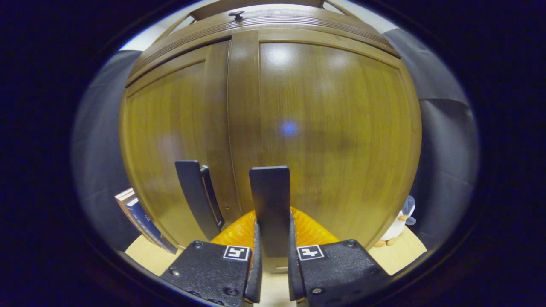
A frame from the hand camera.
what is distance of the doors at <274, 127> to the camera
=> 13.4 centimetres
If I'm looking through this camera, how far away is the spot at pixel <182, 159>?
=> 14.8 centimetres
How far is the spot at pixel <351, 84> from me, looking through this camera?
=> 11.5 centimetres
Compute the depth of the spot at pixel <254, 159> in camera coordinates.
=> 14.4 centimetres
